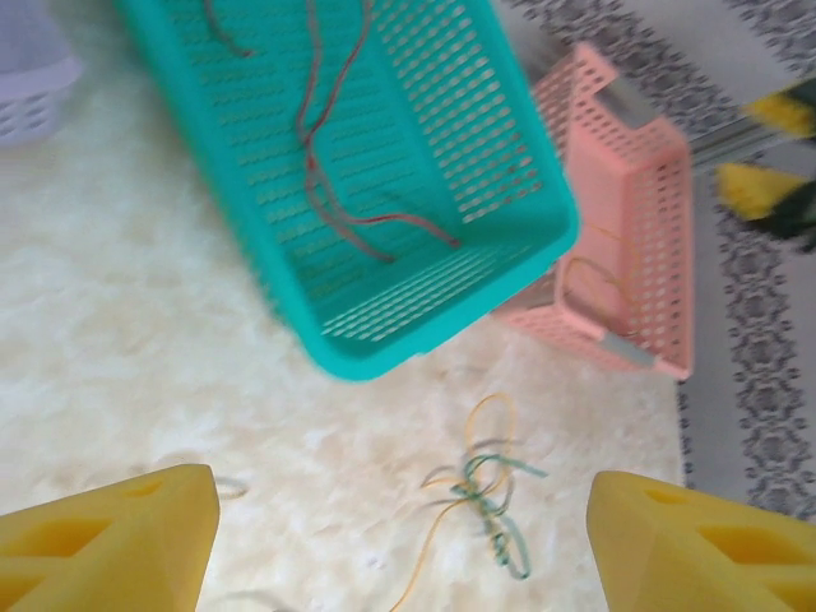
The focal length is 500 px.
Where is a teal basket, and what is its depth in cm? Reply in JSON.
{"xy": [435, 137], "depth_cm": 43.7}
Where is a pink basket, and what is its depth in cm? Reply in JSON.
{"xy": [625, 311], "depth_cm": 57.3}
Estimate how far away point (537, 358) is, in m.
0.493
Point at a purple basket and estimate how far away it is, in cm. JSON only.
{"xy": [41, 69], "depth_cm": 22.2}
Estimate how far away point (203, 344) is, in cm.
31.8
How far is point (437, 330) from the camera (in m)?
0.293
